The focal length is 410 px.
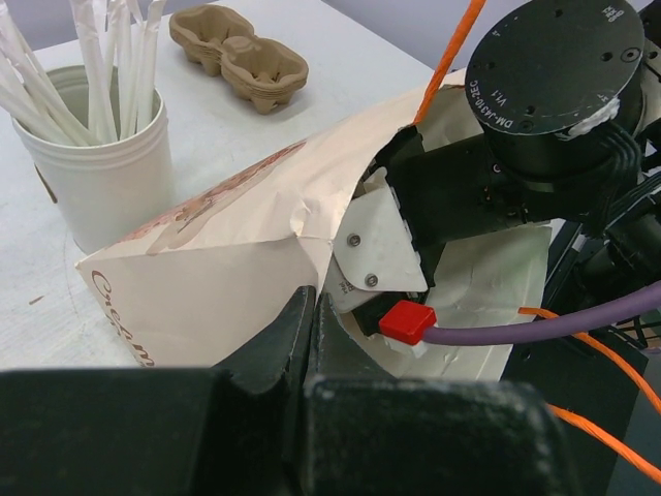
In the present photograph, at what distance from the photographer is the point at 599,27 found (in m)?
0.135

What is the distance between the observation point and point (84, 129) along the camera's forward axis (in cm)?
33.1

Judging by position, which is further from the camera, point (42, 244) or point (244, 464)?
point (42, 244)

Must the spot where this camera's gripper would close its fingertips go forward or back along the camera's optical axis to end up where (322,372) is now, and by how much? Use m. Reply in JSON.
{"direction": "back", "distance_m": 0.073}

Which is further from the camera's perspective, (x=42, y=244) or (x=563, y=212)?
(x=42, y=244)

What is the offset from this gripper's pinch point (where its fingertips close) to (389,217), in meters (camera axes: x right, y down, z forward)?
(0.032, -0.032, 0.027)

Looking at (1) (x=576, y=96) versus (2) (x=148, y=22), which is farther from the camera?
(2) (x=148, y=22)

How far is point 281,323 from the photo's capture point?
0.351 feet

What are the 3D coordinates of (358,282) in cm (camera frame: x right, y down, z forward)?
(1.3, 1.3, 17.7)

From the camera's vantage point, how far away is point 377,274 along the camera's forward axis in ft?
0.588

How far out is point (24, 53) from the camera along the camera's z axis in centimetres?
28.2

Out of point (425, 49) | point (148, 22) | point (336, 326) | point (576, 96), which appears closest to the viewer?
point (336, 326)

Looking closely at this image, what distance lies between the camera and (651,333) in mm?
502

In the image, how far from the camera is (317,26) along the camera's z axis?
744 mm

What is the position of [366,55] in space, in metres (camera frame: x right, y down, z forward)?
(0.067, -0.352, 0.721)

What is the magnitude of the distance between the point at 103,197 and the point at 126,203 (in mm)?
19

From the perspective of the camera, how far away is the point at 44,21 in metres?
0.568

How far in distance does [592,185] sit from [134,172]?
308 millimetres

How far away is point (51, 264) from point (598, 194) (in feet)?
1.456

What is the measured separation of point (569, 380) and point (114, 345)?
0.458 metres

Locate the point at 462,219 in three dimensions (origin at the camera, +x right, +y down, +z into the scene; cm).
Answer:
(7.2, -1.8, 21.9)

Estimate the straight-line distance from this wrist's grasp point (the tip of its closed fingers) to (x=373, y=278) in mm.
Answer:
39

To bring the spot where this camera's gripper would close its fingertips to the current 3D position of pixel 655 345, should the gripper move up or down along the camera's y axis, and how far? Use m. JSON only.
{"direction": "down", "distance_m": 0.095}

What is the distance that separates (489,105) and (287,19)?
2.312 feet

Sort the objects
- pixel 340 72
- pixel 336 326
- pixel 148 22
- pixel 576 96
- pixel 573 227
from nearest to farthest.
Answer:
pixel 336 326 → pixel 576 96 → pixel 148 22 → pixel 573 227 → pixel 340 72

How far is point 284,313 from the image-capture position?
0.117 m
